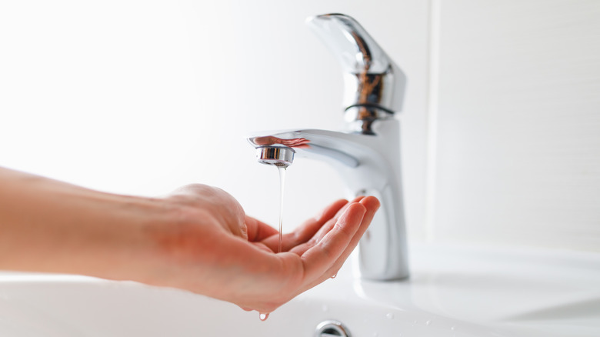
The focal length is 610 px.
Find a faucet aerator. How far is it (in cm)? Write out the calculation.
Location: (275, 155)
Opposite edges: (256, 154), (293, 157)
Apparent size = √((293 - 256)² + (157 - 154)²) = 37 px
True size ≈ 2.2 cm
Depth = focal length × true size / apparent size = 610 × 2.2 / 37 = 36.3 cm
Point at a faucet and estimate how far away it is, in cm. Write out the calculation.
Location: (358, 141)
Opposite edges: (338, 14), (381, 279)
Apparent size = √((381 - 338)² + (279 - 14)²) = 268 px
True size ≈ 18.4 cm
Depth = focal length × true size / apparent size = 610 × 18.4 / 268 = 41.9 cm
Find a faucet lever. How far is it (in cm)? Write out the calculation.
Location: (362, 71)
Opposite edges: (331, 14), (385, 118)
Apparent size = √((385 - 331)² + (118 - 14)²) = 117 px
True size ≈ 7.9 cm
Depth = focal length × true size / apparent size = 610 × 7.9 / 117 = 41.2 cm
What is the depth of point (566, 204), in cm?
46.0
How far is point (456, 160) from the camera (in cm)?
49.9
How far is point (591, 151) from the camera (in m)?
0.451
